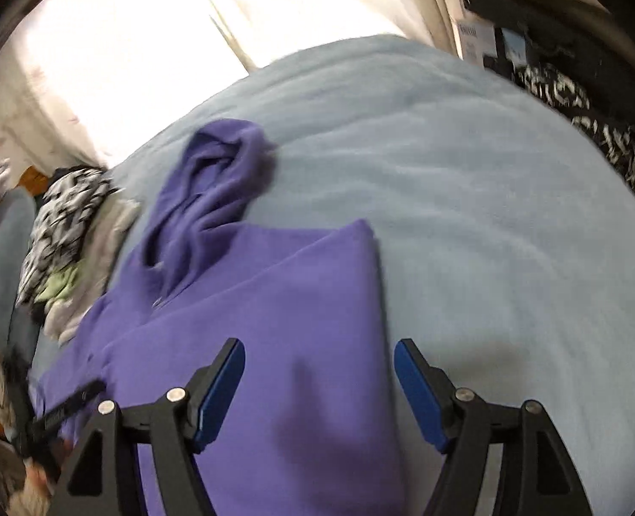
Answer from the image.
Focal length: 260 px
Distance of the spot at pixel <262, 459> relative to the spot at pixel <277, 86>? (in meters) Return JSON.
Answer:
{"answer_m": 0.704}
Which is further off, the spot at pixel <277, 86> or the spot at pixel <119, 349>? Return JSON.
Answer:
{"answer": "spot at pixel <277, 86>"}
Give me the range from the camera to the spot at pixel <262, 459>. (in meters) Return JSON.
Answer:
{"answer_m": 0.130}
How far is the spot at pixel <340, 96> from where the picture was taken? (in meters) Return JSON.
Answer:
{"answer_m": 0.384}
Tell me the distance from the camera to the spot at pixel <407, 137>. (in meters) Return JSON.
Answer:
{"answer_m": 0.267}
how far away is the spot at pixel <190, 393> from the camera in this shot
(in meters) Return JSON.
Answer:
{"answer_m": 0.070}
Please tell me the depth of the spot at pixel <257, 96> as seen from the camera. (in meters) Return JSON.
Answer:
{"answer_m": 0.550}
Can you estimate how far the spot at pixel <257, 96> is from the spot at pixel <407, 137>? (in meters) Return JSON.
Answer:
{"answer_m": 0.462}
